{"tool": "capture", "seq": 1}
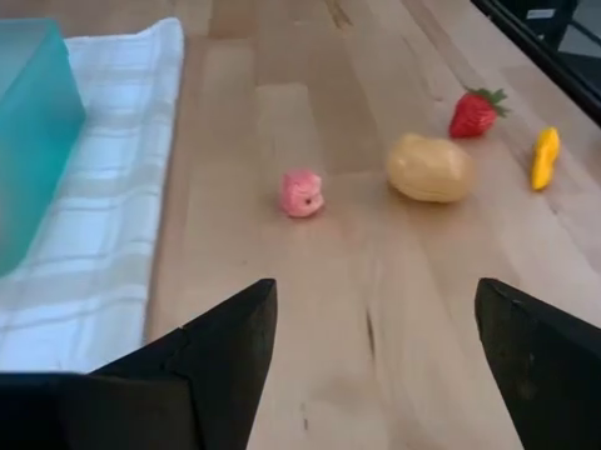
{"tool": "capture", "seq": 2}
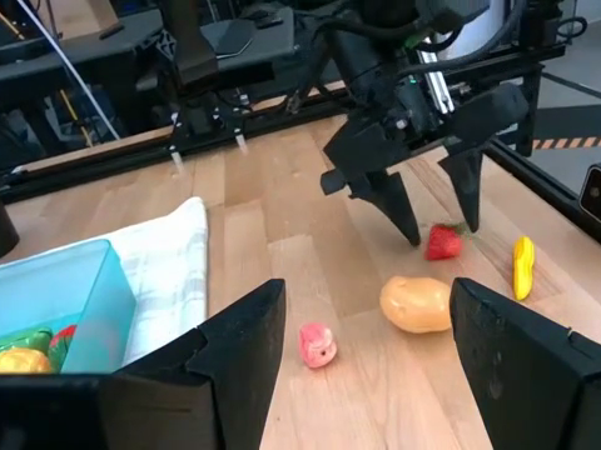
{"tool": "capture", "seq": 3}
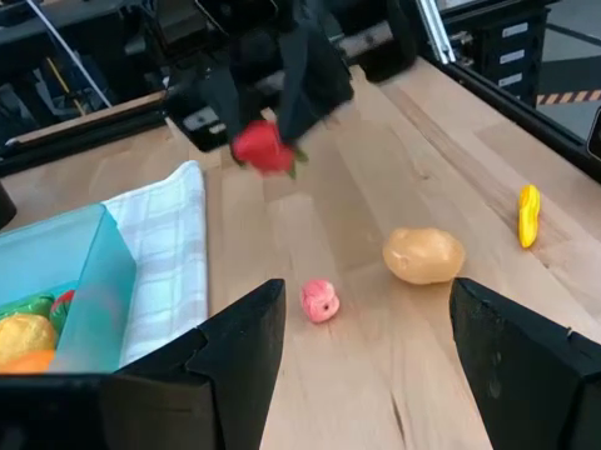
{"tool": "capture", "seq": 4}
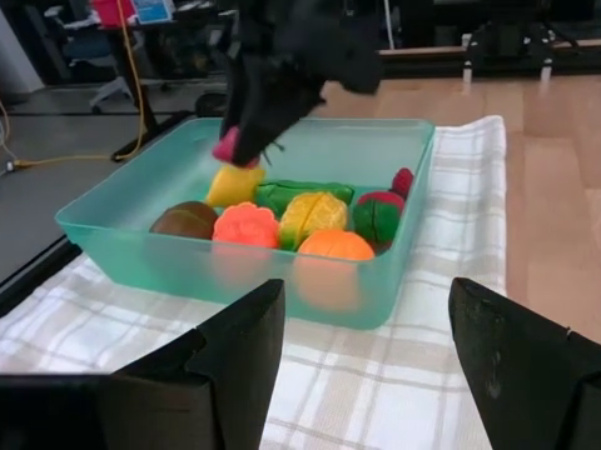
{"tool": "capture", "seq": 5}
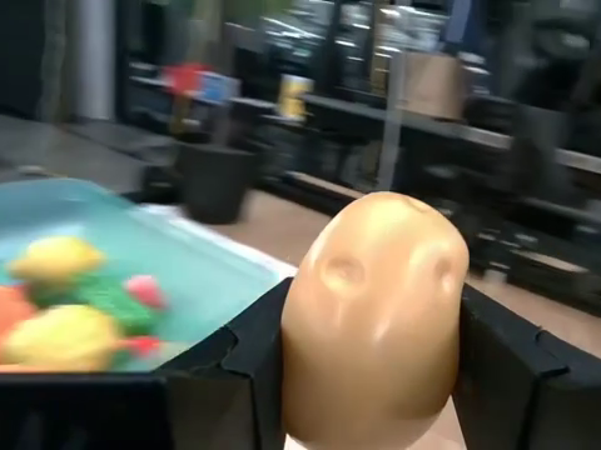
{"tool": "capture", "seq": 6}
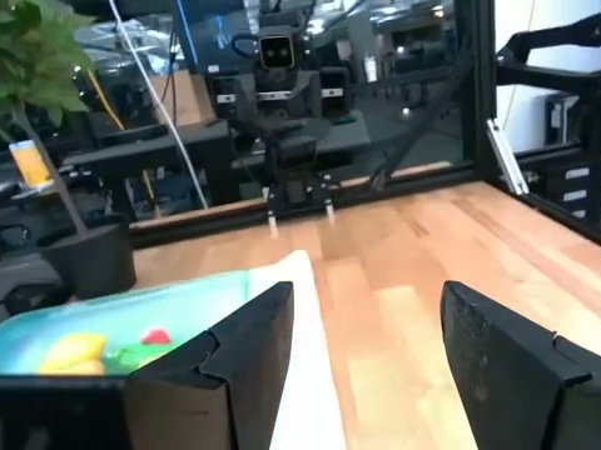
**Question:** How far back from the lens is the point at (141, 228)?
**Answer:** 84.0cm

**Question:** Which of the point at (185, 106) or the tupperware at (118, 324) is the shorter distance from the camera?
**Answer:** The tupperware at (118, 324)

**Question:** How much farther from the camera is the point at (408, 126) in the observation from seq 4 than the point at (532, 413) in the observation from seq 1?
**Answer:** 26.9cm

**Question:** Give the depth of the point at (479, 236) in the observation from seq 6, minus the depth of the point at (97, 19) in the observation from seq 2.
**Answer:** -56.4cm

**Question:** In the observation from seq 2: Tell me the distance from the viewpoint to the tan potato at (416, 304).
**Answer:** 28.0cm

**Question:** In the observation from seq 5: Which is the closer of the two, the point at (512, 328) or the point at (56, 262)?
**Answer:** The point at (512, 328)

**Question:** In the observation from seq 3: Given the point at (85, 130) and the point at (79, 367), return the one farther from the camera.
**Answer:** The point at (85, 130)

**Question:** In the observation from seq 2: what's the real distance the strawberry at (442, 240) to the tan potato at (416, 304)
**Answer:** 8.8cm

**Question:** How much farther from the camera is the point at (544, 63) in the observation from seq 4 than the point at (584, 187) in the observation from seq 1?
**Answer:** 27.2cm

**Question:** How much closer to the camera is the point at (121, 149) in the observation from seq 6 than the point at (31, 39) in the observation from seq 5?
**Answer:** 283.9cm

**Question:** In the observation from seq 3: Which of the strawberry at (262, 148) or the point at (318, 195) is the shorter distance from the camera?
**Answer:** The strawberry at (262, 148)

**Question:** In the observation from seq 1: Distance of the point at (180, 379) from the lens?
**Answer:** 6.0cm

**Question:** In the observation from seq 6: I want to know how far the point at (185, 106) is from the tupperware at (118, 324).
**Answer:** 88.5cm

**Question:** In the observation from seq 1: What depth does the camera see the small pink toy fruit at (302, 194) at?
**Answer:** 24.5cm

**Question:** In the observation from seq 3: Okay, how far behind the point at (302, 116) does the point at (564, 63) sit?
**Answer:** 205.8cm

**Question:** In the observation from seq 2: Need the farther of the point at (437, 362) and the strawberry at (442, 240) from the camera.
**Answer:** The strawberry at (442, 240)

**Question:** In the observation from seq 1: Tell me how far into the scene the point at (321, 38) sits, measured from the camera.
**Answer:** 43.4cm

